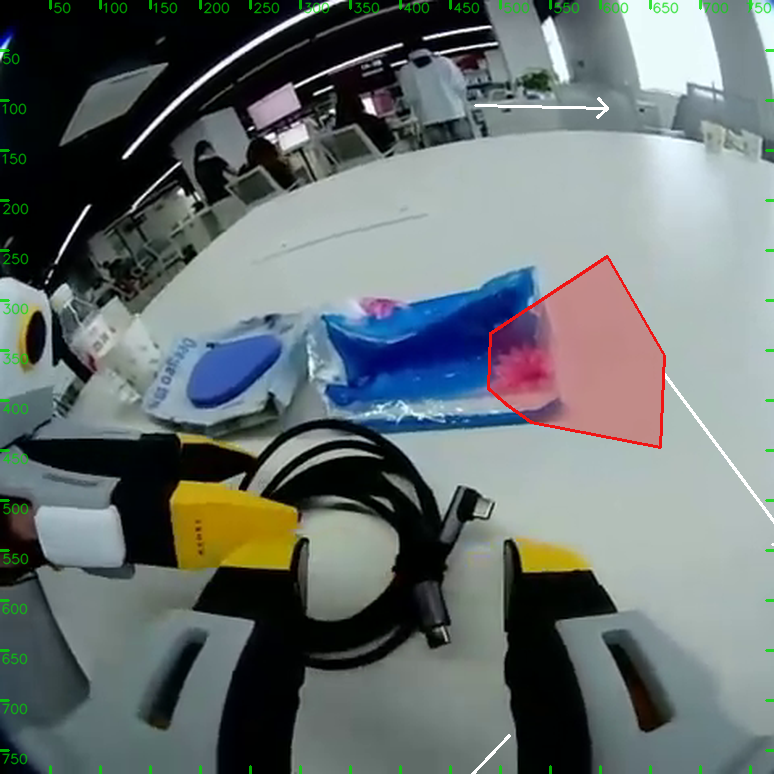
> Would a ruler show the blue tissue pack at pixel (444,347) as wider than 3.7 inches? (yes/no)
yes
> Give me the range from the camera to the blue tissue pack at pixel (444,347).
The blue tissue pack at pixel (444,347) has a depth from the camera of 7.3 inches.
